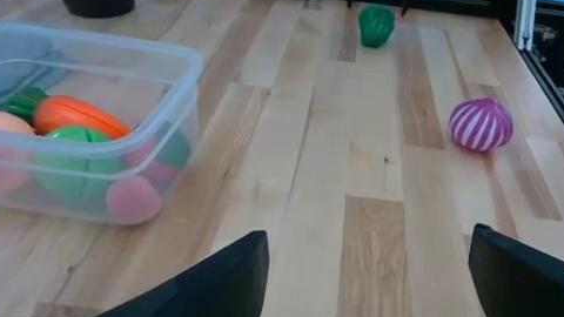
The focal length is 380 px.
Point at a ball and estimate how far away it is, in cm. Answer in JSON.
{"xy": [481, 122], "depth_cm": 33.8}
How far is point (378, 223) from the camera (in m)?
0.29
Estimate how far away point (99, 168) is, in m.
0.21
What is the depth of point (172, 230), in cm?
26.5
